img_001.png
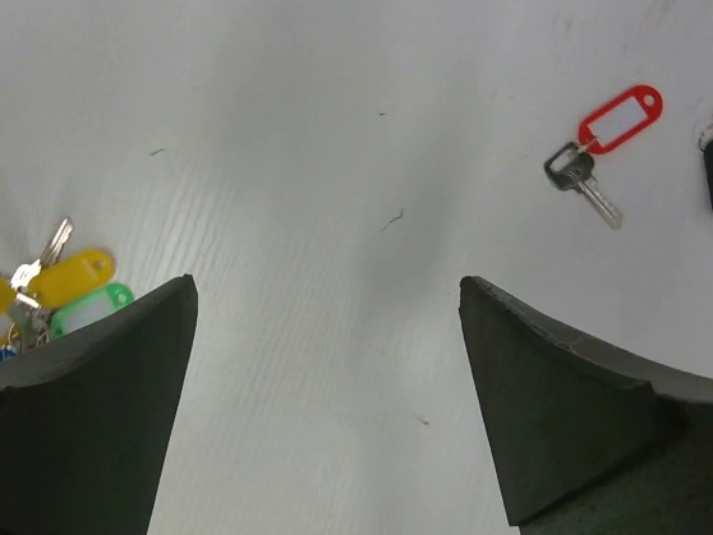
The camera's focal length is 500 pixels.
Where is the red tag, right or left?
right

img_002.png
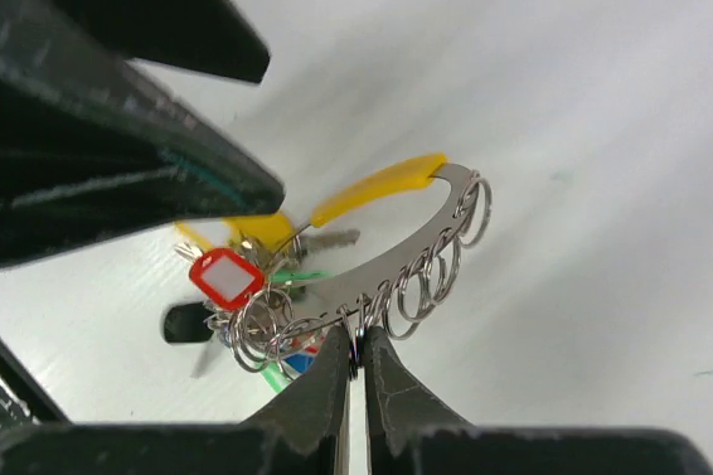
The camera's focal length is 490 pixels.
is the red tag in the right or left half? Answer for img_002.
left

